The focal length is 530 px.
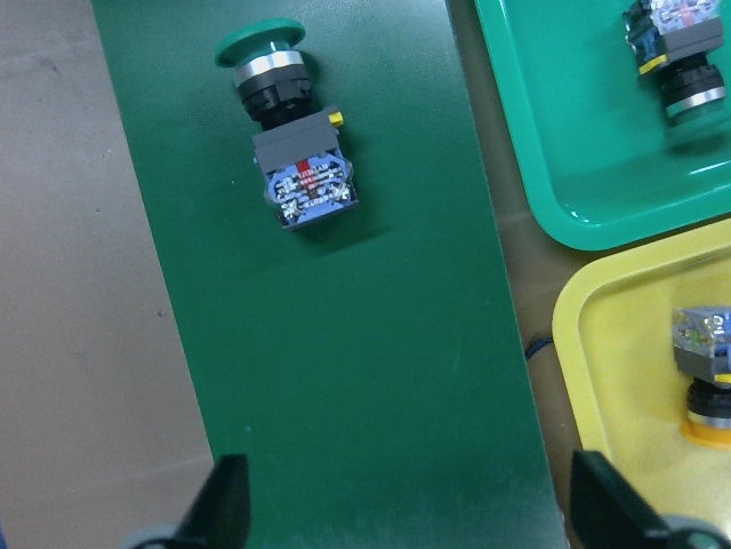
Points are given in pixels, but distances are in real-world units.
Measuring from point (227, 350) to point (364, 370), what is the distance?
61 millimetres

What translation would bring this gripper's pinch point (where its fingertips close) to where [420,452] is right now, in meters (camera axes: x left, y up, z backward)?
(-0.011, -0.023, -0.082)

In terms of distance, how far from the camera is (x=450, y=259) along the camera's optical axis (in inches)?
9.27

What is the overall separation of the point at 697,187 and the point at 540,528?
20.1 cm

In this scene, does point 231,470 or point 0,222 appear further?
point 0,222

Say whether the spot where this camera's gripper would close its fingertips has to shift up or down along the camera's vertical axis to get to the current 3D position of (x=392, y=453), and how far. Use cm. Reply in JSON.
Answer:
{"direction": "down", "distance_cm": 2.3}

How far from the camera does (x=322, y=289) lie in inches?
9.20

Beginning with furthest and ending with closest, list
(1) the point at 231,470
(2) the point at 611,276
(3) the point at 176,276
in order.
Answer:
1. (2) the point at 611,276
2. (3) the point at 176,276
3. (1) the point at 231,470

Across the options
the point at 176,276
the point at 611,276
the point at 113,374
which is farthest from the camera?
the point at 113,374

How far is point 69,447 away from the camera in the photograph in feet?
0.999

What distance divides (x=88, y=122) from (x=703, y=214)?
1.108ft

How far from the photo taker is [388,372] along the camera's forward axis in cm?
23.8

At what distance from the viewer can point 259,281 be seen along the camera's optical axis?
232mm

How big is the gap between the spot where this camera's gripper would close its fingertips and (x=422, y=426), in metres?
0.082

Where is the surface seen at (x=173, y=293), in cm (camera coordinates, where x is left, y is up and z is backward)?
(8.7, -1.0, -23.0)

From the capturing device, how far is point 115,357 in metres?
0.302

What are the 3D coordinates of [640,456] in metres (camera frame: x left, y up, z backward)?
(-0.163, -0.113, -0.321)

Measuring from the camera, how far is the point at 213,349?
233 mm

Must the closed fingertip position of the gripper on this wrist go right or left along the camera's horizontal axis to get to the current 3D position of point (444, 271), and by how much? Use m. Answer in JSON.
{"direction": "right", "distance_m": 0.022}

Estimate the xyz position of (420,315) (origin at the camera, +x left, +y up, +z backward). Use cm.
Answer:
(-2.2, -2.0, -23.7)

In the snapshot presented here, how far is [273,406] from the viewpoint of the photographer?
23.6 centimetres

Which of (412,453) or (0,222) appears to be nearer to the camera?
(412,453)

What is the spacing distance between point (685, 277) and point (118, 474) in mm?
353

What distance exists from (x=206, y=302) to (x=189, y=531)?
133mm

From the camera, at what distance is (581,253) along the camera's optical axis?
0.309m

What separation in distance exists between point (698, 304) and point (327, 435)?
23.4 centimetres

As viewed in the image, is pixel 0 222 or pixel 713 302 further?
pixel 713 302
